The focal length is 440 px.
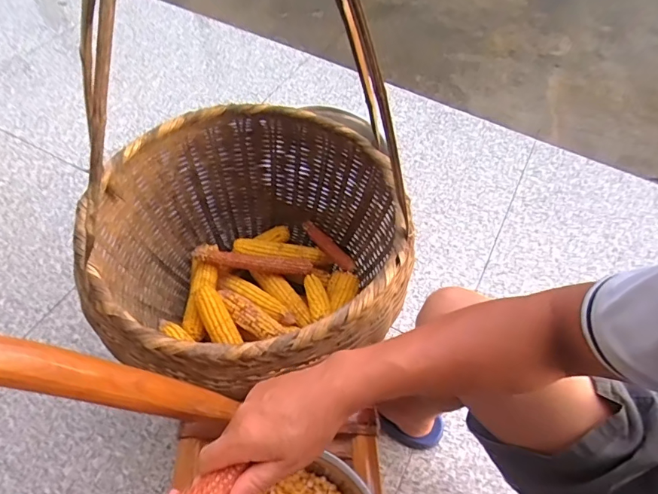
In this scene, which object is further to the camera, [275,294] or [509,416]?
[275,294]

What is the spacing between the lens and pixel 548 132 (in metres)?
1.511

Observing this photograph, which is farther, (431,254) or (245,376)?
(431,254)

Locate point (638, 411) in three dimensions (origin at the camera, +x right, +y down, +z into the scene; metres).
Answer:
(0.299, 0.159, 0.429)

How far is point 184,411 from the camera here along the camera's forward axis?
45.8 cm

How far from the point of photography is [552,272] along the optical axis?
1085 mm

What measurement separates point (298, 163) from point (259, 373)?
0.534 meters

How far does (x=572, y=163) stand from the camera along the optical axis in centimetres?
129.4

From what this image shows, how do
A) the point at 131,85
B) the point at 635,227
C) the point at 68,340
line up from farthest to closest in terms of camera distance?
the point at 131,85 > the point at 635,227 > the point at 68,340

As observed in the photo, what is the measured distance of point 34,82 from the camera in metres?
1.404

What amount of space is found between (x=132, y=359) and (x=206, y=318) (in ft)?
0.888

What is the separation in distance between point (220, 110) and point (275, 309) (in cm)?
39.5

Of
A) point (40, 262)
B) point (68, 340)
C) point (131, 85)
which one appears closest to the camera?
point (68, 340)

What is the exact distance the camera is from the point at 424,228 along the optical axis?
45.55 inches

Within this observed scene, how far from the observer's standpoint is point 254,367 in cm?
55.4

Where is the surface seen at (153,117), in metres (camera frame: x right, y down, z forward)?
(-0.528, -0.388, 1.335)

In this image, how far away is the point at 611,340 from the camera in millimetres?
336

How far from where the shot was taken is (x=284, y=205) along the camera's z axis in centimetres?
103.9

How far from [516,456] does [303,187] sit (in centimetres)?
68.6

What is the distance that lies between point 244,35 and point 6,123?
79.5 centimetres

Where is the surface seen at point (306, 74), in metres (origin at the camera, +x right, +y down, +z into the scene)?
(-0.078, -0.588, 1.511)

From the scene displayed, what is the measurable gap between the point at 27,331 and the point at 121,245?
330 mm

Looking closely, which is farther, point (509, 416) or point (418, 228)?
point (418, 228)
